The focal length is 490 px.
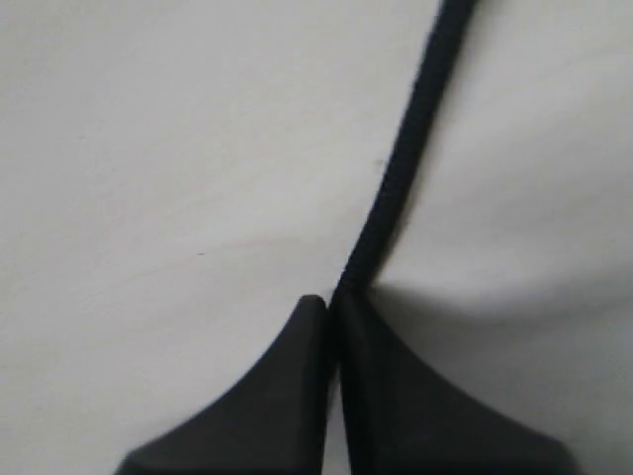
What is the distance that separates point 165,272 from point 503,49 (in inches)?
4.18

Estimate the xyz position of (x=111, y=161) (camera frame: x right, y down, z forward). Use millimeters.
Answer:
(-65, -18, 156)

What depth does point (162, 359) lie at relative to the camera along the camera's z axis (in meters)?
0.14

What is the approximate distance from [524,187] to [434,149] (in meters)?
0.02

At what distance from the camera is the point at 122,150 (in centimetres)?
15.4

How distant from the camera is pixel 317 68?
12.1cm

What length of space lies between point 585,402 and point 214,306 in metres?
0.09

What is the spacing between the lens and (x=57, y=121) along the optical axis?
16.9 cm

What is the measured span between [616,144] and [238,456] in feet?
0.28

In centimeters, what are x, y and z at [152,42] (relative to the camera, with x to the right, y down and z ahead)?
(-4.9, -5.3, 14.8)

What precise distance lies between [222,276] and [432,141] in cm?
6.7

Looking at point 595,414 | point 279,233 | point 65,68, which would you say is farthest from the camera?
point 65,68

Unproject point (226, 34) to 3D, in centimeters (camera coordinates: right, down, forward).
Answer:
(-2.4, -5.0, 13.4)

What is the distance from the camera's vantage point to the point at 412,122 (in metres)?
0.11

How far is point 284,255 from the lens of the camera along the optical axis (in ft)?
0.41

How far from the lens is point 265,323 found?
12.7 cm

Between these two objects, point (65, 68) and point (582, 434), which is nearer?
point (582, 434)

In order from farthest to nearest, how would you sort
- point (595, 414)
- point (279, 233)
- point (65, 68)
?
point (65, 68)
point (279, 233)
point (595, 414)

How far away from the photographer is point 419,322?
10.8 centimetres

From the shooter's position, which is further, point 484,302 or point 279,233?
point 279,233

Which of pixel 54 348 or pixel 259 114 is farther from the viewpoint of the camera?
pixel 54 348

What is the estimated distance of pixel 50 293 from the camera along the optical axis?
0.557ft

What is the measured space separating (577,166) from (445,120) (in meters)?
0.03
